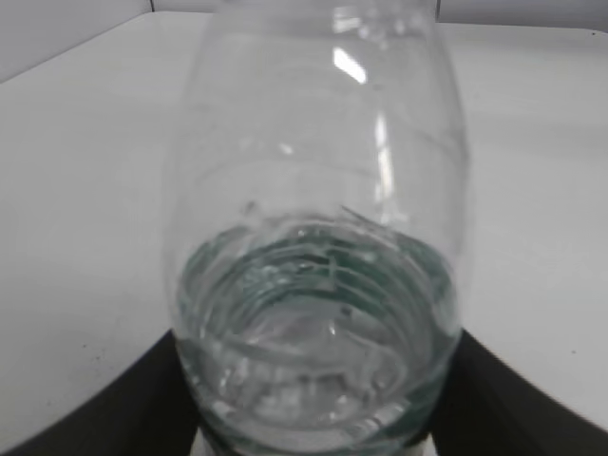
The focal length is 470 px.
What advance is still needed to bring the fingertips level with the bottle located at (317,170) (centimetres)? 20.1 centimetres
